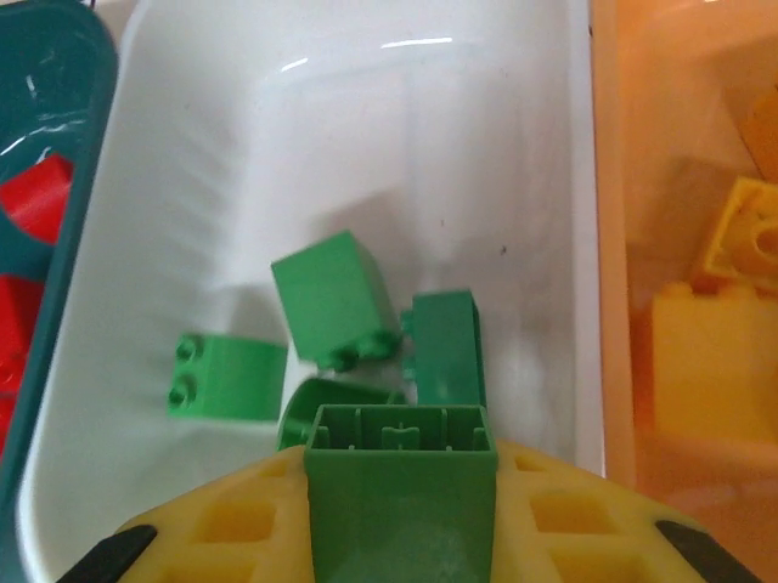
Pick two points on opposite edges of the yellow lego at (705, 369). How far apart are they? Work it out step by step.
True size ≈ 3.9 cm
Edge pixels: (705, 296), (705, 437)
Apparent size = 437 - 296 = 141 px
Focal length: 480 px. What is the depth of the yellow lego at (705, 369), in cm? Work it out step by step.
Distance from the camera = focal length × true size / apparent size = 480 × 3.9 / 141 = 13.3 cm
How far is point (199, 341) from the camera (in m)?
0.177
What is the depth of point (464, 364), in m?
0.148
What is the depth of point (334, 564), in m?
0.067
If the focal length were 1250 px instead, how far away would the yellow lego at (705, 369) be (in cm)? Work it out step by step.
Distance from the camera = focal length × true size / apparent size = 1250 × 3.9 / 141 = 34.6 cm
